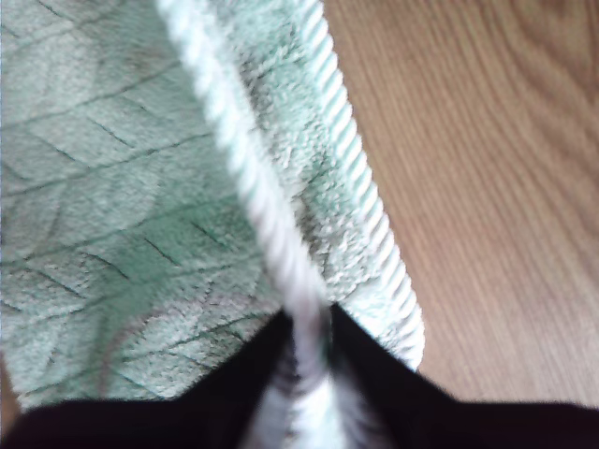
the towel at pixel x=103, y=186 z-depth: 13.7cm
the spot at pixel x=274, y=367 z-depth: 9.2cm
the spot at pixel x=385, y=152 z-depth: 15.8cm
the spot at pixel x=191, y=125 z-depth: 14.4cm
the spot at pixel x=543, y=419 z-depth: 5.4cm
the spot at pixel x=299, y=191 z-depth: 15.0cm
